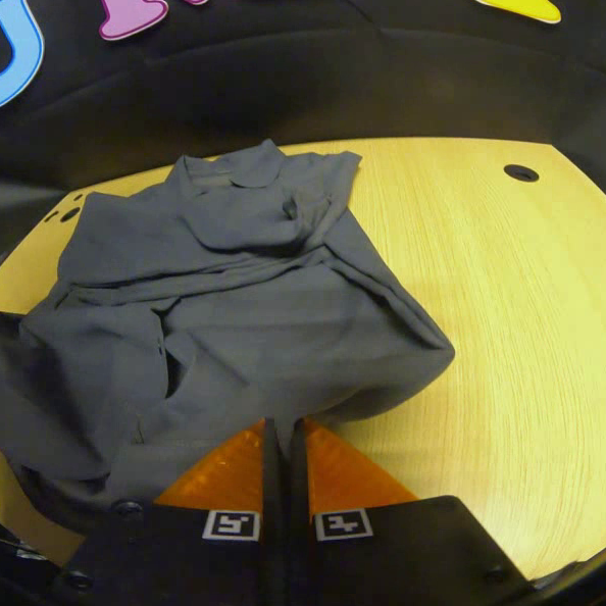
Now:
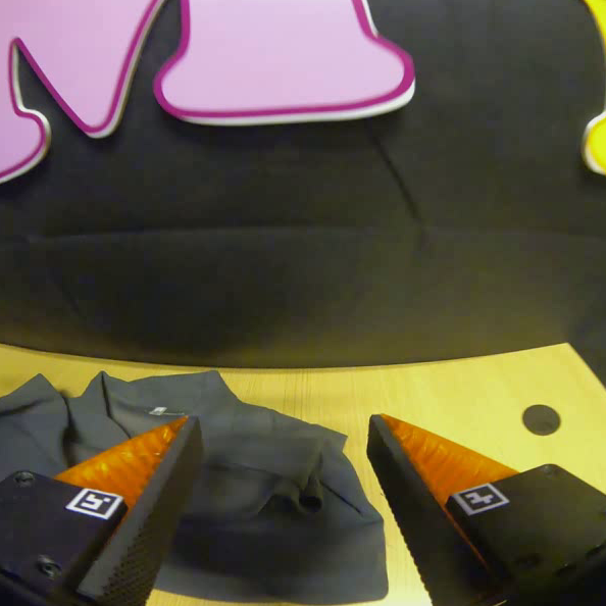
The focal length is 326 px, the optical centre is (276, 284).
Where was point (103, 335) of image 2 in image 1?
[190, 129]
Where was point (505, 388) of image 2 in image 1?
[483, 153]
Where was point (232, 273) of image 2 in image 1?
[276, 63]
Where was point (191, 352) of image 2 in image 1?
[254, 133]
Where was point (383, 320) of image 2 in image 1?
[375, 92]
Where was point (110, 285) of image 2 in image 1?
[201, 83]
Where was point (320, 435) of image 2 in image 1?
[342, 156]
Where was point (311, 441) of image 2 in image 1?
[336, 159]
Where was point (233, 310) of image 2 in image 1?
[279, 89]
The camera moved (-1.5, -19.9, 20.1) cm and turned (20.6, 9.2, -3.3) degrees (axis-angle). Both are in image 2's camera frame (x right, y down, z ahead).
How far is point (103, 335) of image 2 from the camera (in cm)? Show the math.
Match in image 1: (190, 129)
Lens distortion: too large to triangulate
Estimated depth ~ 35.6 cm
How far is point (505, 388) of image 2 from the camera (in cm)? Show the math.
Match in image 1: (483, 153)
Lens distortion: too large to triangulate
Estimated depth ~ 31.2 cm
